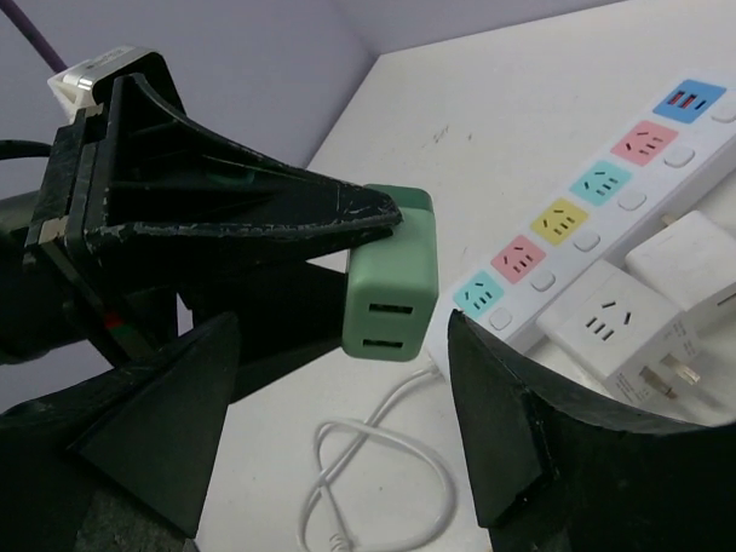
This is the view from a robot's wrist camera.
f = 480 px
Prompt: Would the test x < width / 2 evaluate to true for the white adapter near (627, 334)?
Response: No

Prompt: If paper is unrolled rightward across the image from beyond both, which of the green plug or the white adapter vanishes under it first?
Response: The green plug

Prompt: At a constant speed, which of the green plug or the white power strip would the camera reach sooner if heading straight for it?
Response: The green plug

Prompt: Suppose scene points in front of the lens get negative z values. Which object's z is the maximum of the two, the white power strip or the green plug?
Response: The green plug

Prompt: If the image were flipped left-to-right, on which side of the green plug would the white power strip be, left or right?
Response: Left

Prompt: If the white power strip were moved farther out on its current side of the gripper, which way would it go in the image, right or left?
Response: Right

